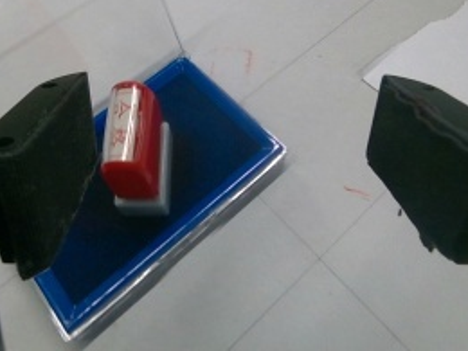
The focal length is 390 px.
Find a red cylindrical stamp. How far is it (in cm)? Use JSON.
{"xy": [134, 114], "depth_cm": 15.5}
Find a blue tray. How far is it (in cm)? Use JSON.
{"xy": [121, 251], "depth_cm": 18.3}
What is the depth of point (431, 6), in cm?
26.4
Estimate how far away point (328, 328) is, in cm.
17.8
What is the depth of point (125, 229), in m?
0.19
